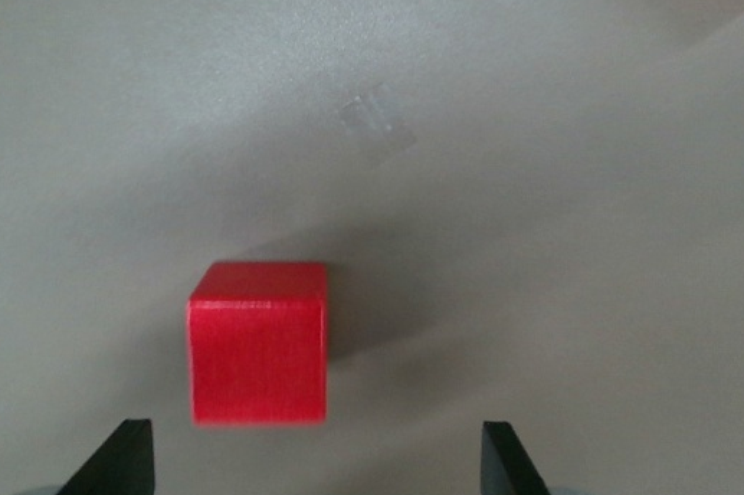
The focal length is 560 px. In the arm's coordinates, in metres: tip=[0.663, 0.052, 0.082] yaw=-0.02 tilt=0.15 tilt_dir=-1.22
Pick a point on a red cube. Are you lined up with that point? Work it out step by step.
Red cube: at (256, 341)
Going straight down, the gripper lands at: (319, 369)
Offset right in the picture ≈ -0.021 m
Offset up in the picture ≈ 0.013 m
Picture right, in the arm's axes = (cos(yaw), sin(yaw)) = (cos(-0.02), sin(-0.02)) = (1.000, -0.020)
Picture up, in the arm's axes = (-sin(yaw), cos(yaw)) = (0.020, 1.000)
Move = offset right × picture right + offset up × picture up = -0.021 × (1.000, -0.020) + 0.013 × (0.020, 1.000) = (-0.021, 0.013) m
Target = tip + move = (0.663, 0.052) + (-0.021, 0.013) = (0.642, 0.065) m
Distance to move = √((-0.021)² + 0.013²) = 0.025 m
Lined up (within 0.02 m)? 0.025 ≥ 0.02, so no
